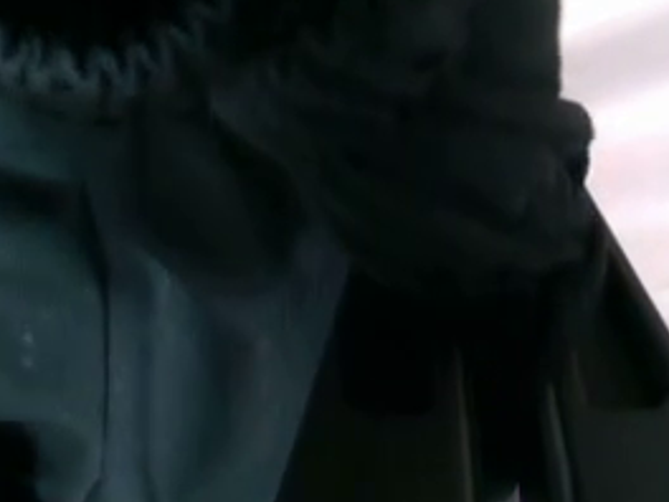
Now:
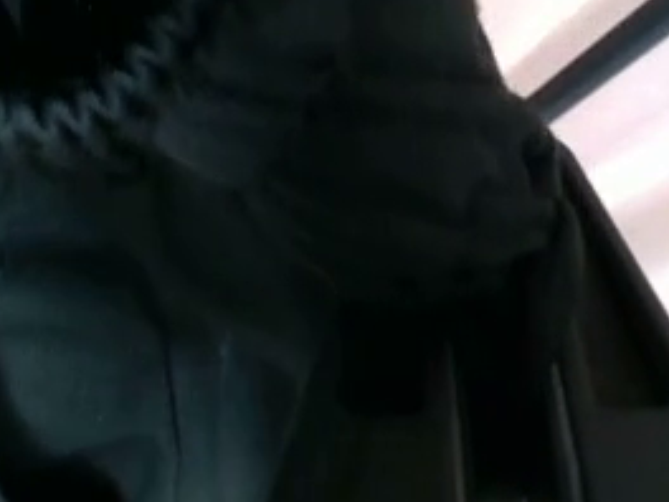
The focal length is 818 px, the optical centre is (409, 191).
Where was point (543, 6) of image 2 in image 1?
out of view
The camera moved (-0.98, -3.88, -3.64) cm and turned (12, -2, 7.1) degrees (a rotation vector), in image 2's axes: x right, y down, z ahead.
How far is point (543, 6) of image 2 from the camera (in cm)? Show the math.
In image 1: out of view, so can't triangulate
Depth by eye ≈ 74.7 cm
